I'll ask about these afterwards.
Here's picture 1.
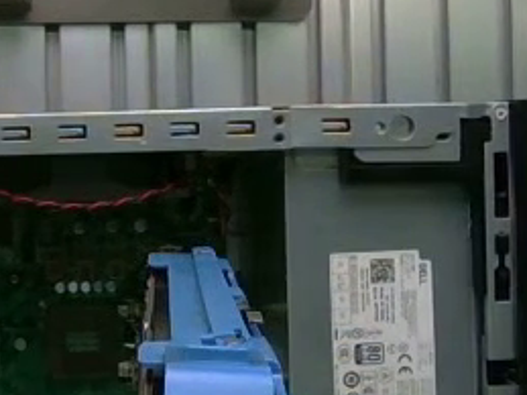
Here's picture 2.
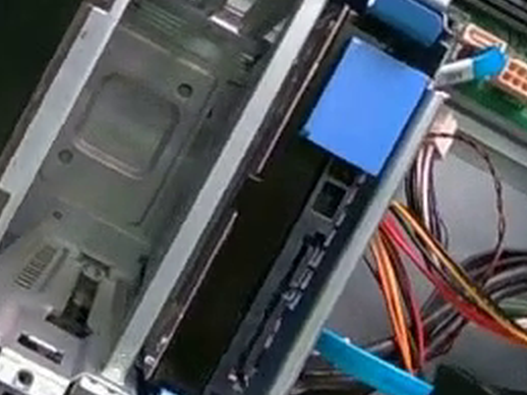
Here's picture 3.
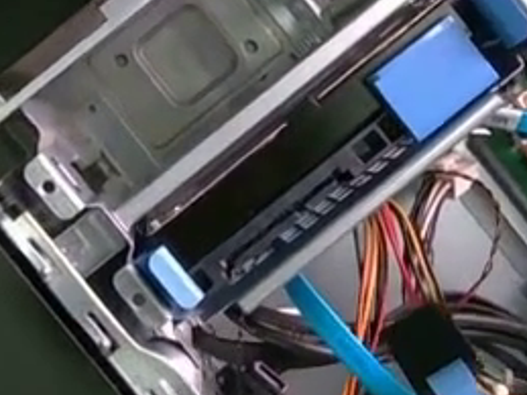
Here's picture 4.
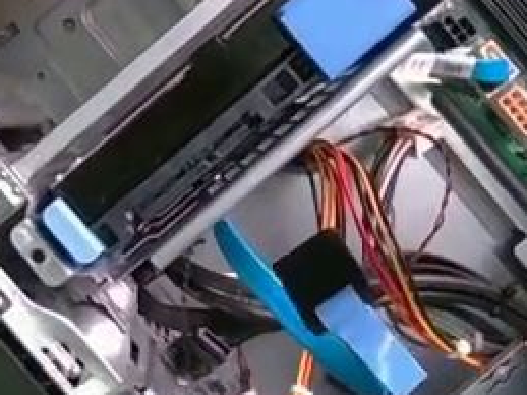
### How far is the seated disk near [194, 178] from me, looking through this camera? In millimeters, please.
199mm.

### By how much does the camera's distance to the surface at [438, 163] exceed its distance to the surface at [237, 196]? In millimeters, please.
149mm.

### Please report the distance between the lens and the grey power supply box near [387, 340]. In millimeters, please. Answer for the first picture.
347mm.

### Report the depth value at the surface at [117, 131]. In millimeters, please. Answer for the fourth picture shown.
194mm.

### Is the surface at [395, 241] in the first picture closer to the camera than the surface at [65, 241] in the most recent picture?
Nope.

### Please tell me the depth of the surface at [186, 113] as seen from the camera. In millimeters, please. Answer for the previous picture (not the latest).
359mm.

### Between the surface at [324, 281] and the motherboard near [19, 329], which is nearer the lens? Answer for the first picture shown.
The surface at [324, 281].

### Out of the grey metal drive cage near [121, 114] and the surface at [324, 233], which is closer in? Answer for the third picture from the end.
The surface at [324, 233].

